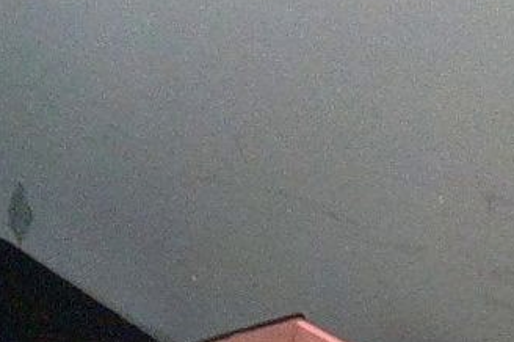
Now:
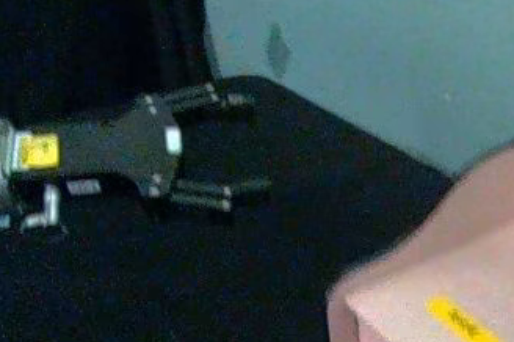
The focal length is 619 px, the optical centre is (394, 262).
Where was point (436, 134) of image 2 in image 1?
[180, 313]
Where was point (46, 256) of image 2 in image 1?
out of view
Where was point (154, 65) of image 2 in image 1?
out of view
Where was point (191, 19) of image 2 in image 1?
out of view
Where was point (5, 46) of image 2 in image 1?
out of view
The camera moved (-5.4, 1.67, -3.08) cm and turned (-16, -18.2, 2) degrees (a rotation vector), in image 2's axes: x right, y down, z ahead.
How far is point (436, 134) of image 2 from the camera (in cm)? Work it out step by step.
In image 1: (180, 313)
Lens distortion: small
With the camera's turn undone = (180, 313) rotated by (16, 18.2, -2) degrees = (383, 143)
Parallax in x = 383 - 436 = -53 px
Pixels from centre = 383 - 394 = -11 px
Depth = (focal length × move right - pixels from centre × move ahead) / parallax = (619 × (-5.4) - (-11) × (-3.08)) / (-53) = (-3342.6 - 33.88) / (-53) = -3376.48 / (-53) = 63.7 cm
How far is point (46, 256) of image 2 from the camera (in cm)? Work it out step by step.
In image 1: out of view, so can't triangulate
Depth by eye ≈ 53.0 cm
